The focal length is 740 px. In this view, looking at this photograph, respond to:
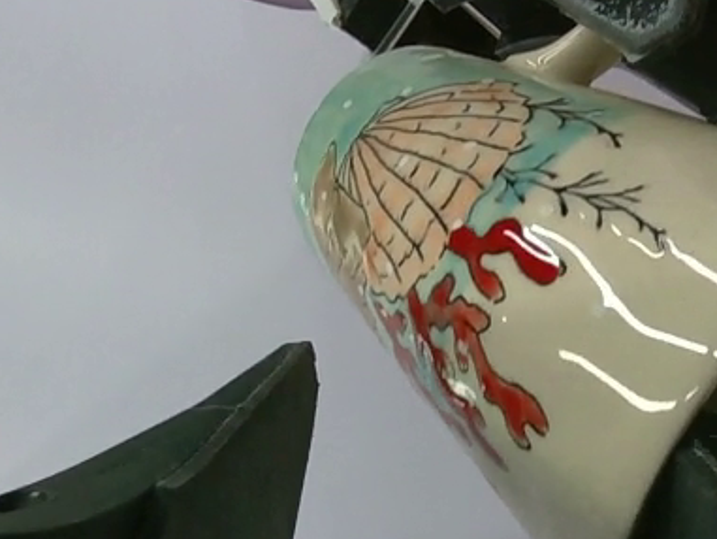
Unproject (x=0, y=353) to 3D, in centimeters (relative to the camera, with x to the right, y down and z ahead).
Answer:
(-32.8, 7.8, 71.9)

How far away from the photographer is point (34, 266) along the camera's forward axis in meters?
0.712

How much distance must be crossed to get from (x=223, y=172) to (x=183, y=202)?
1.78 inches

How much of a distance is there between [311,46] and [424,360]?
1.870ft

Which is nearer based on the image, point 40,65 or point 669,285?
point 669,285

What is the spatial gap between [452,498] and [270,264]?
0.261 meters

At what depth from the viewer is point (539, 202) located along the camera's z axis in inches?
4.53

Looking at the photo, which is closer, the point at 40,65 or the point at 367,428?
the point at 367,428

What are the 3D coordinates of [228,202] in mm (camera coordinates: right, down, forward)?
(-114, -59, 675)

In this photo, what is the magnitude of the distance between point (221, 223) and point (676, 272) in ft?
1.987

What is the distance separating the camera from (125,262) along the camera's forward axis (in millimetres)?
695

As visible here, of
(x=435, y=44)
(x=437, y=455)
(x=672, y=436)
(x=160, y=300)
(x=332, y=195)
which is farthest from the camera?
(x=160, y=300)

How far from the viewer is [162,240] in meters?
0.688

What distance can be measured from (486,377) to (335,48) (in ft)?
1.889

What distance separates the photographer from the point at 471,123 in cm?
14.0

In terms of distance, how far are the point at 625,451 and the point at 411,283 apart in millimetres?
50

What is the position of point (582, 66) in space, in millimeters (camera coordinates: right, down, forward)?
(50, -46, 161)

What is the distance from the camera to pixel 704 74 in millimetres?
145

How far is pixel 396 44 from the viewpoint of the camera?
263 millimetres

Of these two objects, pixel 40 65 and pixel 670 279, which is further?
pixel 40 65

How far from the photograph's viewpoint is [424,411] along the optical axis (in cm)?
64.2

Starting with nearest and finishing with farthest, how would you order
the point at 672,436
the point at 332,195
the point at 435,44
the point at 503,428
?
the point at 672,436 → the point at 503,428 → the point at 332,195 → the point at 435,44

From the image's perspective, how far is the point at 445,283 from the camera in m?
0.124
